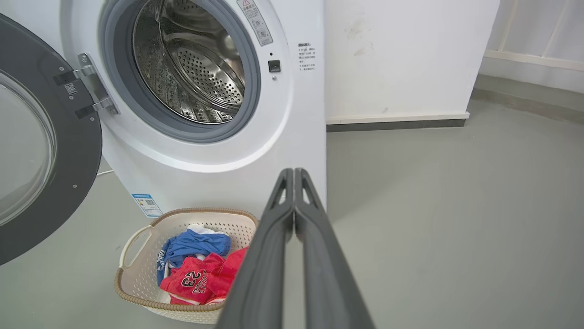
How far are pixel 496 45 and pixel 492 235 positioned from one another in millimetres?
1171

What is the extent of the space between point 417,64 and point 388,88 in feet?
0.48

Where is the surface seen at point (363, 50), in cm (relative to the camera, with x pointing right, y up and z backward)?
(30.4, 46.6, -93.1)

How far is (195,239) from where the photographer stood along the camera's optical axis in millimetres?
597

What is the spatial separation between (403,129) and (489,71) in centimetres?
72.6

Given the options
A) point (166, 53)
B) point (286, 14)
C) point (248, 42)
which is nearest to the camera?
point (286, 14)

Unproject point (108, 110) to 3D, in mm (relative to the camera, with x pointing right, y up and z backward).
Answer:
(-445, 127, -543)

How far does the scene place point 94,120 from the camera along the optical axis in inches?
19.85

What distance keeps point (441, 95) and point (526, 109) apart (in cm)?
60.8

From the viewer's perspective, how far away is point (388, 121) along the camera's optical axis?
109.0 cm

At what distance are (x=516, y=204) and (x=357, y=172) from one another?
0.51m

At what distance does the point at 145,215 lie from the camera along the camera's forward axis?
834 millimetres

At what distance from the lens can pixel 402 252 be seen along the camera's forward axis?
24.32 inches

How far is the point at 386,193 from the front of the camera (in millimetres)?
804

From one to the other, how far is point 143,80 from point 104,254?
0.58 m

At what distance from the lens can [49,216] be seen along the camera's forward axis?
456 mm

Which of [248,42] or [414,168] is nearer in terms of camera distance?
[248,42]

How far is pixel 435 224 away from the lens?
0.68 meters

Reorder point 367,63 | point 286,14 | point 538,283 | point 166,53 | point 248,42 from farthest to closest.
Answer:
point 367,63 > point 166,53 > point 538,283 > point 248,42 > point 286,14

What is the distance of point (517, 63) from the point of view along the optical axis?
1.23 metres

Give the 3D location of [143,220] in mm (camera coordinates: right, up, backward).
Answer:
(-531, -213, -812)

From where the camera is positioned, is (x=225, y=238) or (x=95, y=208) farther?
(x=95, y=208)
